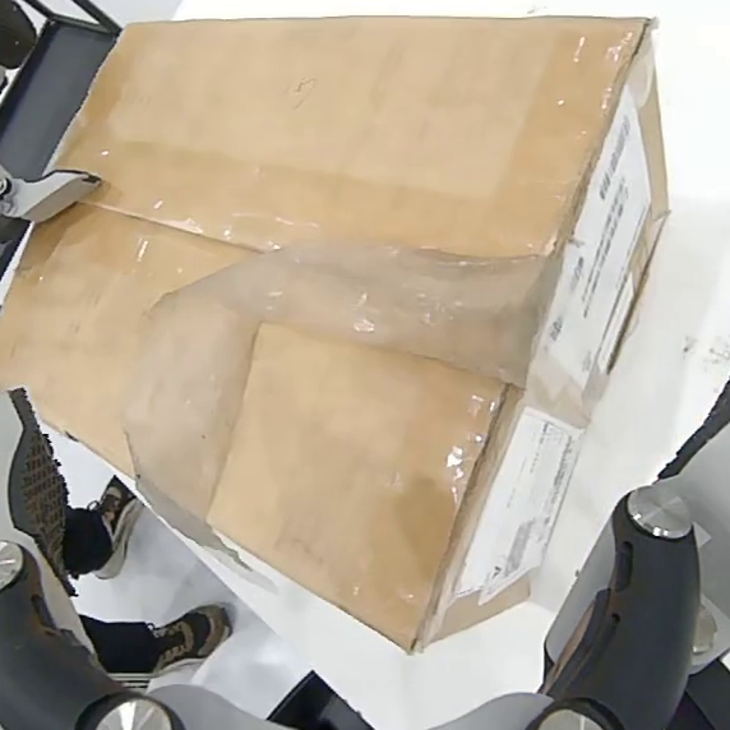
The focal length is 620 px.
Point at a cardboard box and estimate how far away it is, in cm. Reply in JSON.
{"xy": [338, 297], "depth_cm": 25.6}
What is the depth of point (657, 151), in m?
0.291
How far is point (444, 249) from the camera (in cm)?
23.9
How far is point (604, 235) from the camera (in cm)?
25.5
